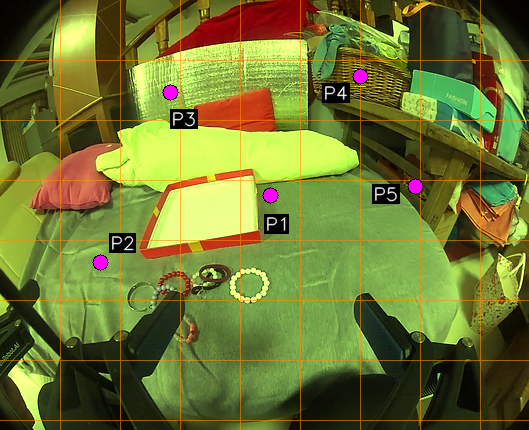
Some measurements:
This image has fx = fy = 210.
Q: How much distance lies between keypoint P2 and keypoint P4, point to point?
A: 101.7 cm
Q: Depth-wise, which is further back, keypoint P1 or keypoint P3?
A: keypoint P3
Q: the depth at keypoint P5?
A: 71.4 cm
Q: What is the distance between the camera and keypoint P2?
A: 37.6 cm
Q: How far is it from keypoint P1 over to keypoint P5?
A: 67.1 cm
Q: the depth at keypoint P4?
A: 58.2 cm
